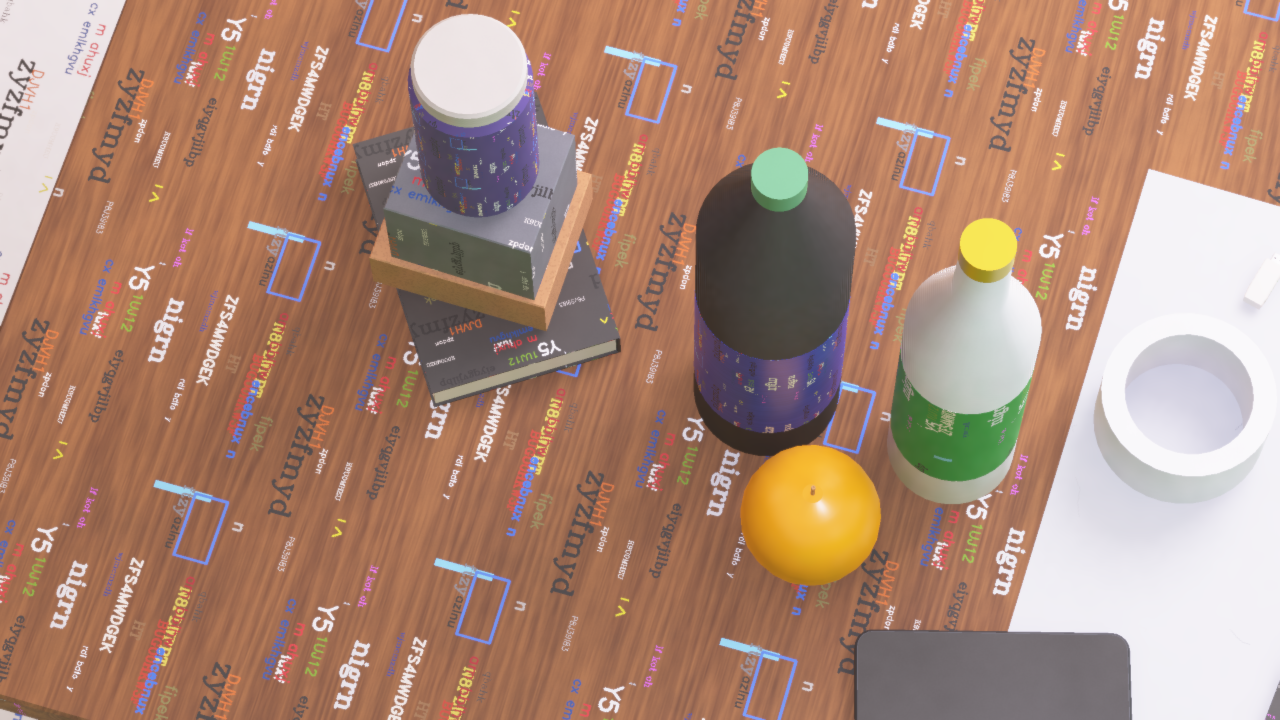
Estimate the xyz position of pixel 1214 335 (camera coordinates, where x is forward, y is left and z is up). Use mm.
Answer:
(2288, -340, 14)

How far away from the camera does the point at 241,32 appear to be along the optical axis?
2421 millimetres

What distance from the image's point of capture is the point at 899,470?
229.7cm

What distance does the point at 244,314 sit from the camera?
7.712 ft

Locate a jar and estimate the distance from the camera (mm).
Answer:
(474, 115), 2105 mm

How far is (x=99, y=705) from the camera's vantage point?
2.260m

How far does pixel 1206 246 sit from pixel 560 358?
1.316ft

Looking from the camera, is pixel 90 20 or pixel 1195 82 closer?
pixel 1195 82

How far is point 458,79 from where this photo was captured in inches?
83.17

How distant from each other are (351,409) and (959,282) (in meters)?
0.438

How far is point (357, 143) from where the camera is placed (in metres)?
2.367

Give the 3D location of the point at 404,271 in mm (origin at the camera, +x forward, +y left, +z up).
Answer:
(2301, 140, 53)

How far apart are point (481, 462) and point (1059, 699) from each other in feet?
1.216

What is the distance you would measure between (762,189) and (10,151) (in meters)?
1.381

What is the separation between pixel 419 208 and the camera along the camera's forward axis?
2.231 meters

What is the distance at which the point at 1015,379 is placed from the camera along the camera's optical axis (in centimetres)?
213.4

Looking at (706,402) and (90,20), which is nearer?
(706,402)
